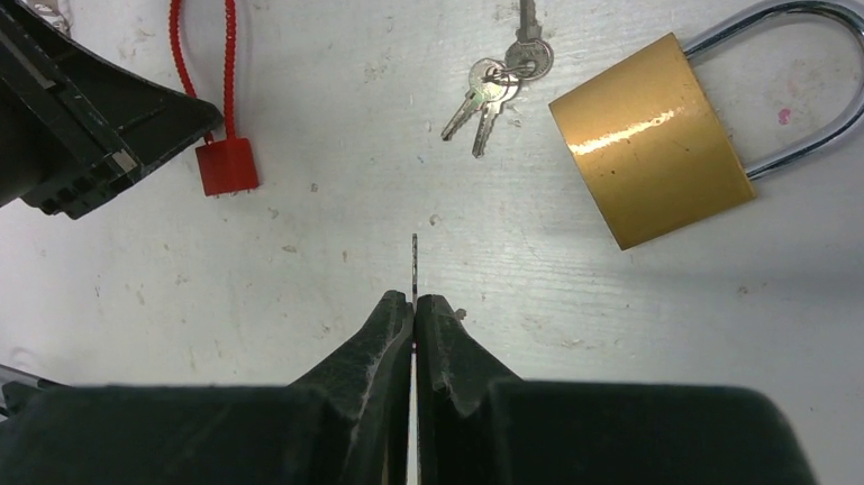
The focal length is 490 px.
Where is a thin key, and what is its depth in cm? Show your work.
Location: (491, 109)
Edges: (473, 150), (512, 75)
Size in pixels = √((512 − 473)² + (150 − 75)²) = 85 px
True size ≈ 3.7 cm
Distance from the camera = focal length × true size / size in pixels = 490 × 3.7 / 85 = 21.3 cm
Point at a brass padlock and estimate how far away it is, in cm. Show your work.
Location: (666, 179)
Edges: (698, 37), (766, 174)
Size in pixels = √((766 − 698)² + (174 − 37)²) = 153 px
True size ≈ 5.5 cm
Distance from the camera = focal length × true size / size in pixels = 490 × 5.5 / 153 = 17.6 cm
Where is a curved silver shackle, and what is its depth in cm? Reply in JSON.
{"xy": [818, 5], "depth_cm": 15.8}
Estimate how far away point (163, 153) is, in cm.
25.6
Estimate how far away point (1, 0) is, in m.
0.203
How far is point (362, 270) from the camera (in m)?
0.277
